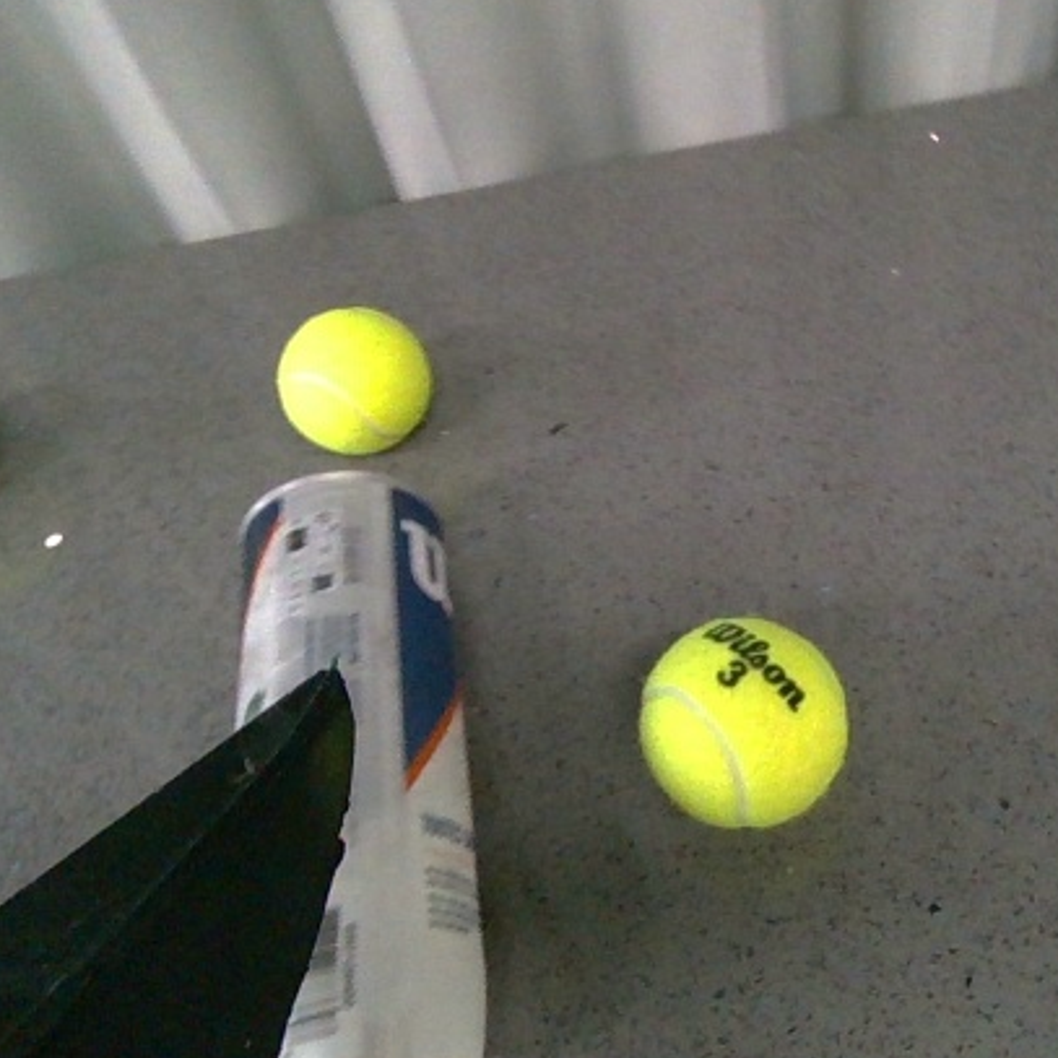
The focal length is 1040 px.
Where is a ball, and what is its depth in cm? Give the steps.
Pixel: (742, 703)
Edge pixels: (743, 617), (743, 825)
Apparent size = 825 - 617 = 208 px
Physical size ≈ 6.5 cm
Distance = focal length · physical size / apparent size = 1040 · 6.5 / 208 = 32.5 cm
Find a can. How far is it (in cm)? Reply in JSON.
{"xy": [344, 552], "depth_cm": 35.4}
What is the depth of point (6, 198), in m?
0.602
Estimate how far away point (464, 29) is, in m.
0.574
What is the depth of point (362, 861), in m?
0.272
